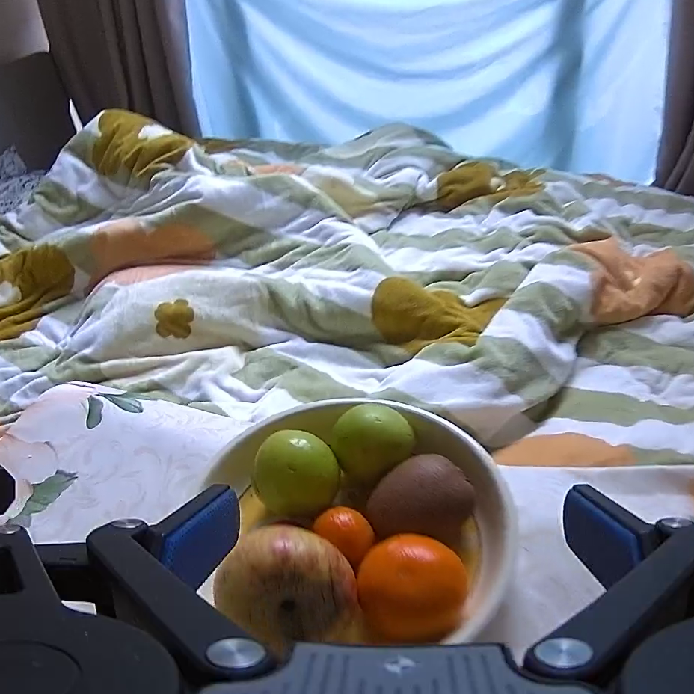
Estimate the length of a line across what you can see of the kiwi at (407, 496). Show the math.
Physical span ≈ 5.9 cm
Edges: (371, 492), (475, 505)
Span in pixels = √((475 - 371)² + (505 - 492)²) = 105 px
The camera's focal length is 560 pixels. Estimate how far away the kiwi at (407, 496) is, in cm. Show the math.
Depth = focal length × physical span / span in pixels = 560 × 5.9 / 105 = 31.5 cm
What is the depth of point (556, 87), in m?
1.235
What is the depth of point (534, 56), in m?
1.198
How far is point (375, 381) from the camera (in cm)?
69.0
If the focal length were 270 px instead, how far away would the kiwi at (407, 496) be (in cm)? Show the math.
Depth = focal length × physical span / span in pixels = 270 × 5.9 / 105 = 15.2 cm
